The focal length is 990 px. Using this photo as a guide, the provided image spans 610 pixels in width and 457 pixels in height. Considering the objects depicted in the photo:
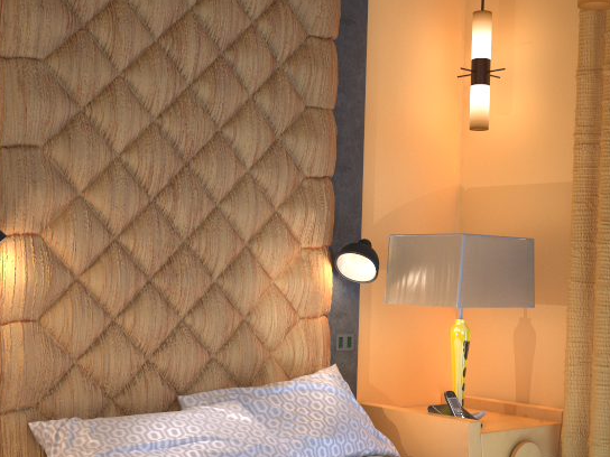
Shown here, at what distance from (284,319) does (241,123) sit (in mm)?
804

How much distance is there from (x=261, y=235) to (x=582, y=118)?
1416 mm

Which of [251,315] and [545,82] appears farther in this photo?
[545,82]

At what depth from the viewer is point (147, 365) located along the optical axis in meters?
3.63

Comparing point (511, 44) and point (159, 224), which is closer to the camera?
point (159, 224)

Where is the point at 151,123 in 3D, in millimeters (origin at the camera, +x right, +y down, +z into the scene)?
(-561, -383, 3678)

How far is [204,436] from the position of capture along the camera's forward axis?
3.31 metres

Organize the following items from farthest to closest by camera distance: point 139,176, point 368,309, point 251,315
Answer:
point 368,309 > point 251,315 > point 139,176

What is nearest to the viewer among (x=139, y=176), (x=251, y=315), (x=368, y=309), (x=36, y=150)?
(x=36, y=150)

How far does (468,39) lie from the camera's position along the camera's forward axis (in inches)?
193

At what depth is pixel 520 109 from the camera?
463 cm

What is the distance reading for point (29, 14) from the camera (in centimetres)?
333

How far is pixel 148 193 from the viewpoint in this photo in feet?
12.0

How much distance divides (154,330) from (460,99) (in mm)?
2085

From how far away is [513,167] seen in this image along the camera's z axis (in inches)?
183

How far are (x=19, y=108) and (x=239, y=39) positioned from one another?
0.99 meters

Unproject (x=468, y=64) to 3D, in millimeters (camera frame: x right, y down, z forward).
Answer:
(794, -797, 4888)

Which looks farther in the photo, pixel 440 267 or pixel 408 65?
pixel 408 65

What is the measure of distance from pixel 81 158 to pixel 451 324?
84.8 inches

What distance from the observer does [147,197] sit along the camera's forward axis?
3.64 m

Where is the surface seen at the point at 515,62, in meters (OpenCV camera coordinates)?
(0.98, -0.77, 4.67)

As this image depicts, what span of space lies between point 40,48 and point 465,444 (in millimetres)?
2156

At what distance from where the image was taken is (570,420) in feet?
13.4
